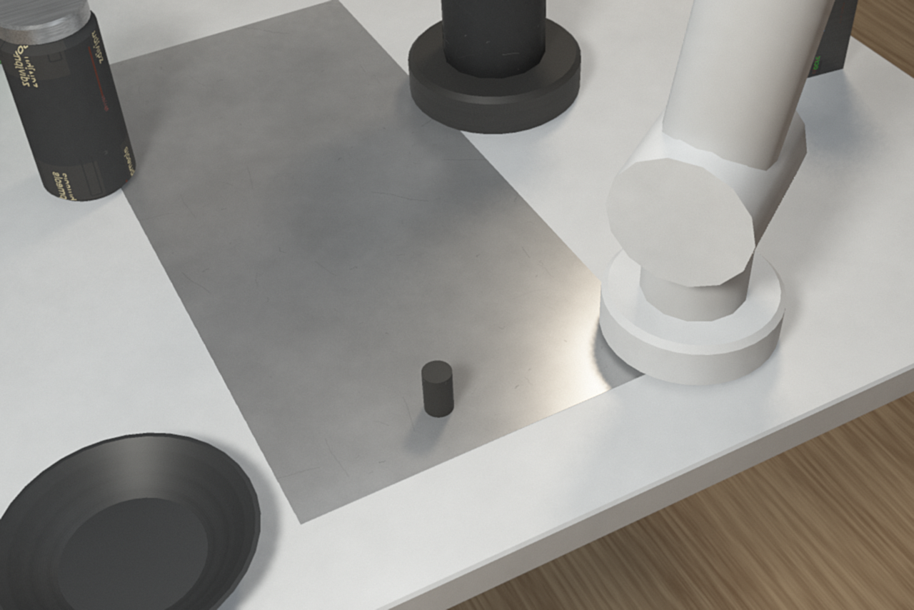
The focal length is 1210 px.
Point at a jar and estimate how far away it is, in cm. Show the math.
Location: (66, 97)
Endpoints: (17, 108), (113, 82)
Apparent size = √((113 - 17)² + (108 - 82)²) = 99 px
Actual size ≈ 6.9 cm
Distance = focal length · actual size / apparent size = 1210 · 6.9 / 99 = 84.3 cm
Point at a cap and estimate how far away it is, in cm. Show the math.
Location: (438, 388)
Endpoints: (436, 361), (439, 417)
Apparent size = √((439 - 436)² + (417 - 361)²) = 56 px
Actual size ≈ 3.6 cm
Distance = focal length · actual size / apparent size = 1210 · 3.6 / 56 = 77.8 cm
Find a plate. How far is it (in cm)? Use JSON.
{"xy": [131, 528], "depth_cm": 68.0}
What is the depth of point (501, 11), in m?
0.901
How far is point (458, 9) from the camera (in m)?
0.911
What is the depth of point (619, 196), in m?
0.683
